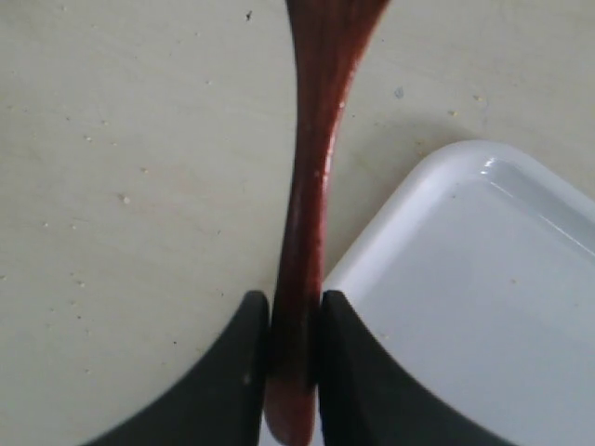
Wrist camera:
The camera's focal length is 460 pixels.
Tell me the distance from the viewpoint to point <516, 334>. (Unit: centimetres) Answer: 20.4 cm
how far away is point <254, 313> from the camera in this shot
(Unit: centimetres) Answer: 10.1 cm
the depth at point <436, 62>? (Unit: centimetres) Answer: 20.0 cm
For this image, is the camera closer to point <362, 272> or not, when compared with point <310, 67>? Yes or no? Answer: no
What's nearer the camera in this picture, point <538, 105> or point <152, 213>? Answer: point <538, 105>
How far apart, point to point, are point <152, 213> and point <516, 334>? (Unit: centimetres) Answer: 17.7 cm
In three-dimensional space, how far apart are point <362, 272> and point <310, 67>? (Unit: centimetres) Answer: 12.9 cm
